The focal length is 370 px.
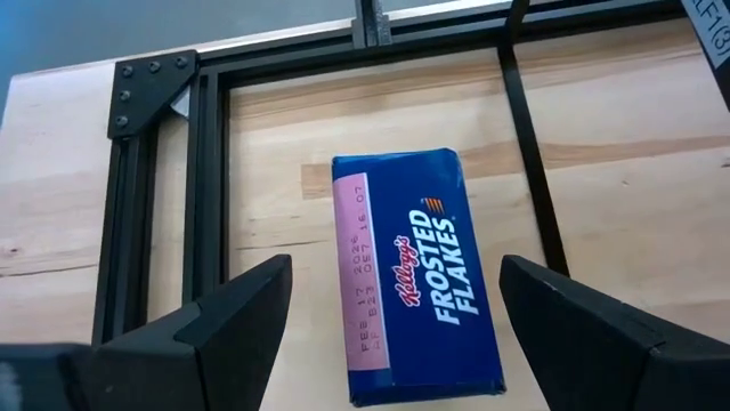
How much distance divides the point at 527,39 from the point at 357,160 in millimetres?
211

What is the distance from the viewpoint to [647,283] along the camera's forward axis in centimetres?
20.9

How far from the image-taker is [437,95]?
0.255 m

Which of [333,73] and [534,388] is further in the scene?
[333,73]

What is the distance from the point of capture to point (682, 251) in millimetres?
211

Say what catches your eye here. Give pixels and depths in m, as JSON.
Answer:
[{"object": "blue cereal box", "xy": [416, 280], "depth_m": 0.103}]

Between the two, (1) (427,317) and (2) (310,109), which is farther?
(2) (310,109)

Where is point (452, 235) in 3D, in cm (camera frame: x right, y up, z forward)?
(2.4, -0.8, 10.6)

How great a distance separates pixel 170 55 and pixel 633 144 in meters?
0.317

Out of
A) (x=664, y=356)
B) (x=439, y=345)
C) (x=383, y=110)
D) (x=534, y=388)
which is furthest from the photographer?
(x=383, y=110)

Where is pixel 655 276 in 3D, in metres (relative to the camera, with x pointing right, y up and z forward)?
(0.165, -0.039, 0.209)

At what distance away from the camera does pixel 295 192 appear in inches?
9.67

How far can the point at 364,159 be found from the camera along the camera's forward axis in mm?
117

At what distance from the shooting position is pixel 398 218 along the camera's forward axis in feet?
0.358

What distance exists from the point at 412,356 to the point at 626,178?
20.4 cm

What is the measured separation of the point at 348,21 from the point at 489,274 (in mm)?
204

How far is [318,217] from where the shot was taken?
0.239m

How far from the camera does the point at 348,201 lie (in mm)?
114
